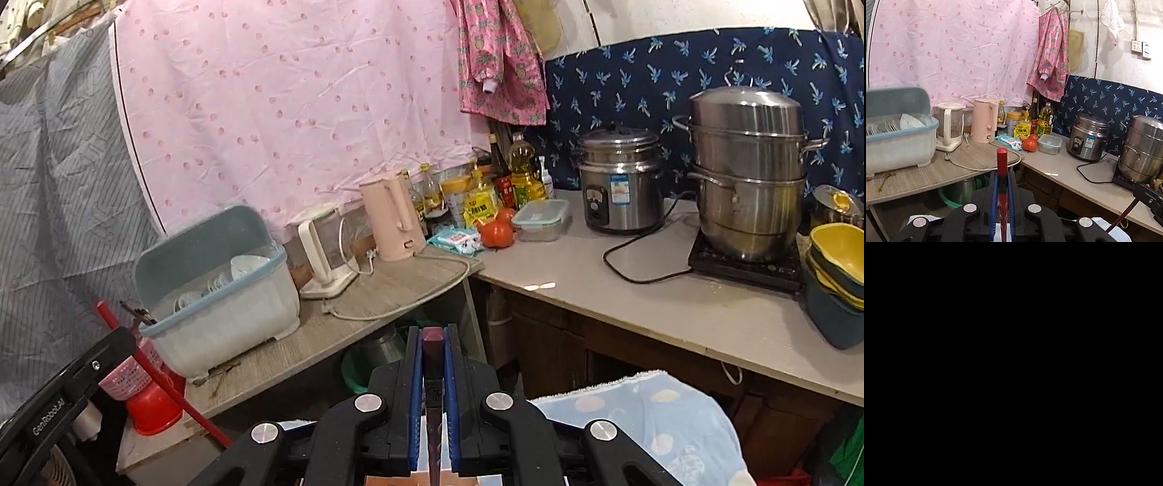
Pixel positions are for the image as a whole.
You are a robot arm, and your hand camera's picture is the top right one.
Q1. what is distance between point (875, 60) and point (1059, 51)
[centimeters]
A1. Straight line: 120.7 cm.

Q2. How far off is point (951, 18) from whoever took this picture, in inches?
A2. The depth is 28.2 in.

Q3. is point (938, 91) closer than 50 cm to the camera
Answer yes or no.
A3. No

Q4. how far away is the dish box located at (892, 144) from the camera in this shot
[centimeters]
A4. It's roughly 45.7 cm from the lens.

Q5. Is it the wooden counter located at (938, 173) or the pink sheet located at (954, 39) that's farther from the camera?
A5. I'd go with the pink sheet.

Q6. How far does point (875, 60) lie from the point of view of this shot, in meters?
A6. It's roughly 0.517 m from the lens.

